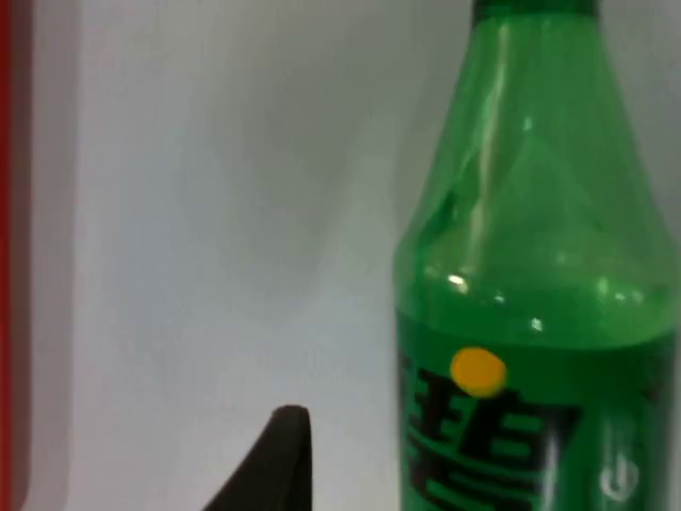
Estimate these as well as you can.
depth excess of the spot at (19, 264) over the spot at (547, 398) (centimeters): 6
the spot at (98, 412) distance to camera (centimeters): 19
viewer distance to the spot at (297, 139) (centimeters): 17
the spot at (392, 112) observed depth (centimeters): 16
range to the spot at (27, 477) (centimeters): 19
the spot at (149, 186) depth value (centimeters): 17
